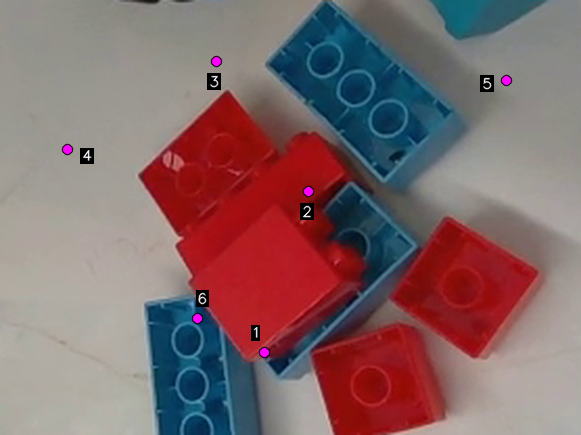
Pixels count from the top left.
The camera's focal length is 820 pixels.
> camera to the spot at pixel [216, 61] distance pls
Looks like 333 millimetres.
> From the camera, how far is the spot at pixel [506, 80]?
290 millimetres from the camera.
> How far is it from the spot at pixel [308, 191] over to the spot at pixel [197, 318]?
My estimate is 65 millimetres.
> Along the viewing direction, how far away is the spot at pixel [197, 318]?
About 299 millimetres.
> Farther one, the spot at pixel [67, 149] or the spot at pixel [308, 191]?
The spot at pixel [67, 149], by depth.
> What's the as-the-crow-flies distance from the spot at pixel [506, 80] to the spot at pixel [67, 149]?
That's roughly 181 millimetres.
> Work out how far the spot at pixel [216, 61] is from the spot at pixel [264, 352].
Around 126 millimetres, point to point.
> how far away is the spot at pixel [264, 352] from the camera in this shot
271 millimetres or so.
